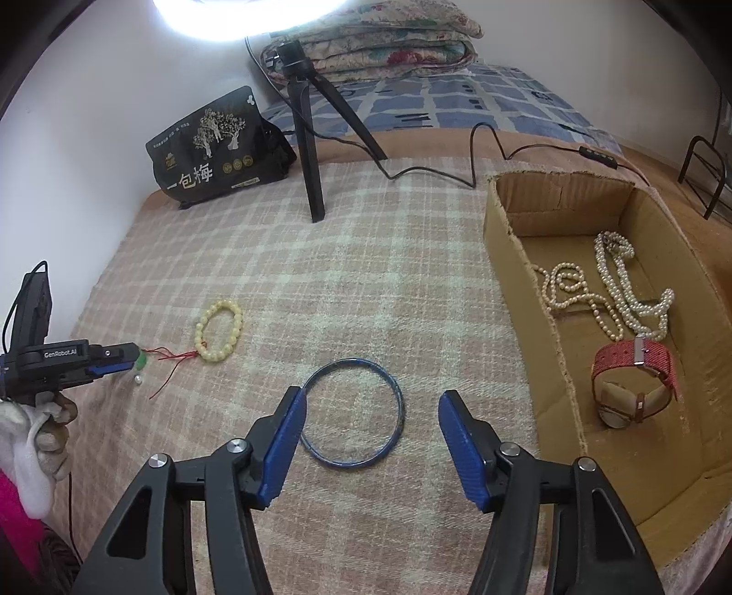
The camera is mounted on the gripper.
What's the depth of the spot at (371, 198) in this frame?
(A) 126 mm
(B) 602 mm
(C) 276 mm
(C)
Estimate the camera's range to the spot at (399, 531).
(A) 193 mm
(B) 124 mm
(B)
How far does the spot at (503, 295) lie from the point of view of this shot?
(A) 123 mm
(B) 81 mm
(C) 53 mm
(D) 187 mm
(D)
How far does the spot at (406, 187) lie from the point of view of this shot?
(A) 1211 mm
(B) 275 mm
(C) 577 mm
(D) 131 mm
(B)
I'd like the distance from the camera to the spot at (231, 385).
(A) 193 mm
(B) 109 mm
(A)
